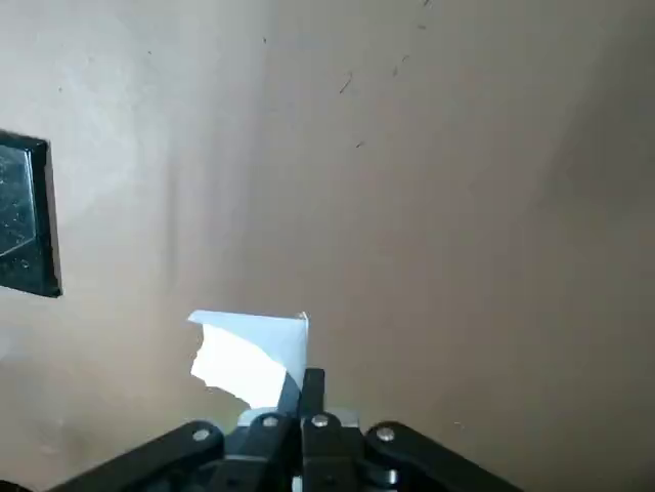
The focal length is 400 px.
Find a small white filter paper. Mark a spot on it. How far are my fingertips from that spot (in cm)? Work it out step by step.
Where the fingertips would meet: pixel (307, 386), depth: about 15.6 cm
Small white filter paper: pixel (249, 351), depth: about 18.7 cm
Forward = object depth - fingertip depth = 18.7 - 15.6 = 3.1 cm
Right of the fingertips: about -2.9 cm
Down from the fingertips: about -0.6 cm
Total distance = sqrt(forward^2 + right^2 + down^2) = sqrt(3.1^2 + (-2.9)^2 + (-0.6)^2) = 4.3 cm
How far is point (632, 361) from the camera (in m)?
0.477
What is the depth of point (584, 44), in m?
0.343
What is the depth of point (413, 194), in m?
0.416
